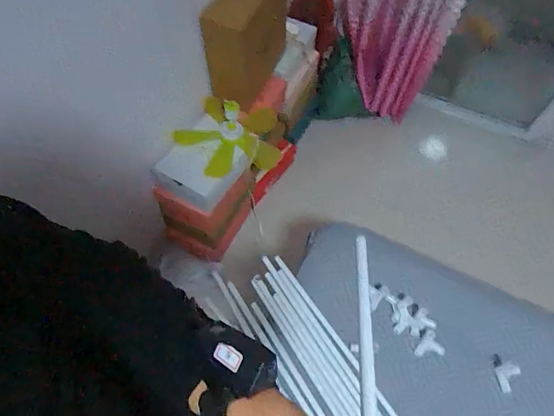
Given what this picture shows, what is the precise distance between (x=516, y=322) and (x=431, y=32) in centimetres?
125.4

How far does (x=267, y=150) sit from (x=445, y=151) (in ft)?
4.310

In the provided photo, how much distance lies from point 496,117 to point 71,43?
6.674 ft

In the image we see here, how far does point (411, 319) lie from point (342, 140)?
1.448m

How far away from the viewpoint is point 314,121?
203.9cm

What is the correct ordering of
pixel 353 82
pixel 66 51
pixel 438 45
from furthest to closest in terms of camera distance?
pixel 353 82 > pixel 438 45 > pixel 66 51

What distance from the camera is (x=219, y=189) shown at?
47.73 inches

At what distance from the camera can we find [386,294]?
0.929 metres

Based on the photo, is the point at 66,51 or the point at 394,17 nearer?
the point at 66,51

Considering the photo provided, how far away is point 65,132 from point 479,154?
6.689 ft

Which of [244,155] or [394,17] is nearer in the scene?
[244,155]

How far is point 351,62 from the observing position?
1939 millimetres

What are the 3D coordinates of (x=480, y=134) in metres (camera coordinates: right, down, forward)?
(1.126, -0.404, 2.090)

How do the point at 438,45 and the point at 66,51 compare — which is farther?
the point at 438,45

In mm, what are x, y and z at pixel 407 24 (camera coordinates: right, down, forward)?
(573, -807, 1664)

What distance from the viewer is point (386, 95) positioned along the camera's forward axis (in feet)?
6.554

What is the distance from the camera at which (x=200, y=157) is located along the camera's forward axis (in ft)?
4.109

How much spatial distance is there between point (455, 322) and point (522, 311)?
18.0 centimetres

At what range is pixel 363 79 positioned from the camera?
78.24 inches

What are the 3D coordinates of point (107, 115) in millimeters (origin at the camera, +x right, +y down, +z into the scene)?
(-512, -278, 1137)

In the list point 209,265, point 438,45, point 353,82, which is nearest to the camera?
point 209,265

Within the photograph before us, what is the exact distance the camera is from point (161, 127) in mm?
1236

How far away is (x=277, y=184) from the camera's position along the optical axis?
68.27 inches
